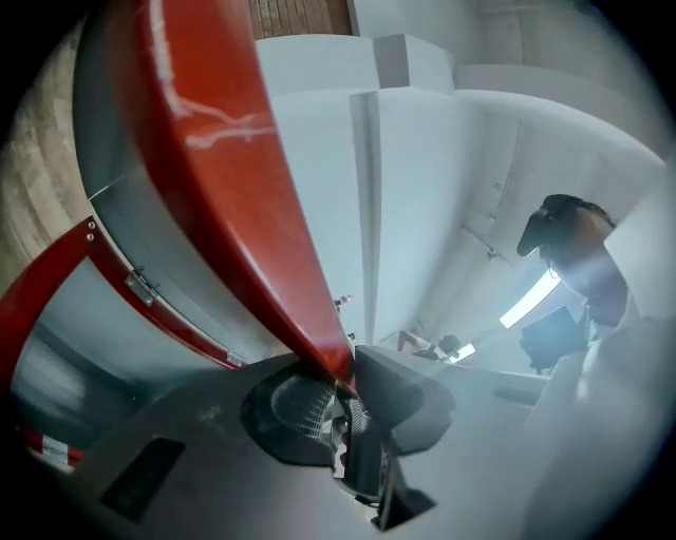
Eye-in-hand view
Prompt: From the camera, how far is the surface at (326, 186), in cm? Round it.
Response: about 123 centimetres

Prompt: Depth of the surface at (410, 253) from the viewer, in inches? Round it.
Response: about 80 inches

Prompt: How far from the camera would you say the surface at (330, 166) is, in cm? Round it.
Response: about 113 centimetres

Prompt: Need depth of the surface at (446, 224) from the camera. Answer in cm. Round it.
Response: about 193 centimetres

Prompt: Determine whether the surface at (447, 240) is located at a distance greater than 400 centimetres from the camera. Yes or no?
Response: no

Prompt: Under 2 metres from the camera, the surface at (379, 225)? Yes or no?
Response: yes

